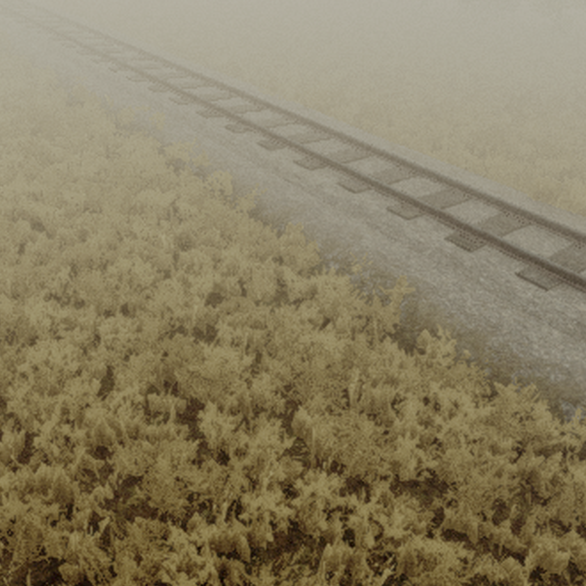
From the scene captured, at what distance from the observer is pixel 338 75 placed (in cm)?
1999

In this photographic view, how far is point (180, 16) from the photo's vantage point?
2727 cm

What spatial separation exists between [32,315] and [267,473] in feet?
11.0

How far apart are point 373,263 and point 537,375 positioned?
8.94 ft

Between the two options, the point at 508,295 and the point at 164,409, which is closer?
the point at 164,409

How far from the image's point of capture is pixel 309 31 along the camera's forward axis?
28.3 metres

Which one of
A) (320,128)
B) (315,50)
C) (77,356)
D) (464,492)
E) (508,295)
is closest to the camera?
(464,492)

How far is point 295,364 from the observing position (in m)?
7.62

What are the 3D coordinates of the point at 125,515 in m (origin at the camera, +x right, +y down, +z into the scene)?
(-1.65, 2.12, 5.60)

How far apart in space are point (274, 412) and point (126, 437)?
1.82m

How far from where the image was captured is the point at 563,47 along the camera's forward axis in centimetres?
3245

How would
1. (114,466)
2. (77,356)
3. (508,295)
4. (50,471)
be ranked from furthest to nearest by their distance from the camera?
(508,295) → (77,356) → (114,466) → (50,471)

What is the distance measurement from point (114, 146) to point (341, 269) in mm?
6532

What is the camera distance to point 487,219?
35.9ft

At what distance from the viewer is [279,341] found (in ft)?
24.7

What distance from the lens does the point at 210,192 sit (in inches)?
431

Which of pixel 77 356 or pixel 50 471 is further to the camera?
pixel 77 356

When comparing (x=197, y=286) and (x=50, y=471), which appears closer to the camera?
(x=50, y=471)

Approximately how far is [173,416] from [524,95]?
1927cm

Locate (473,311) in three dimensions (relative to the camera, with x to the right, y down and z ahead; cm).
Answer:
(247, 20, 872)

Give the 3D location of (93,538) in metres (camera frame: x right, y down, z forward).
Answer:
(-1.74, 2.08, 4.97)

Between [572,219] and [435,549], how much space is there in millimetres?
8564

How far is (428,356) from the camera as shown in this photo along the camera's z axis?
820 centimetres
